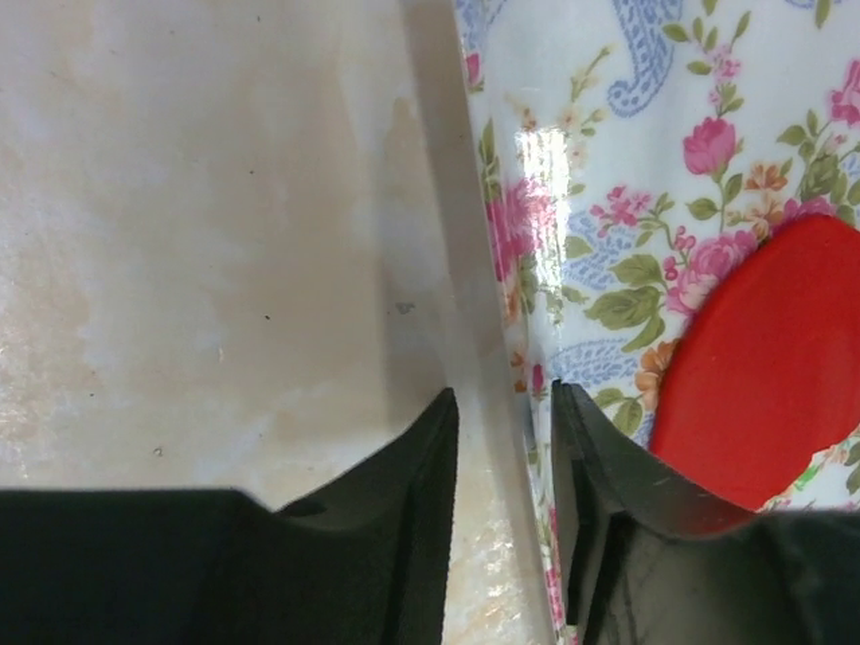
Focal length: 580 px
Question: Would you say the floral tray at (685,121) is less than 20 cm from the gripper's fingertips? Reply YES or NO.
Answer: YES

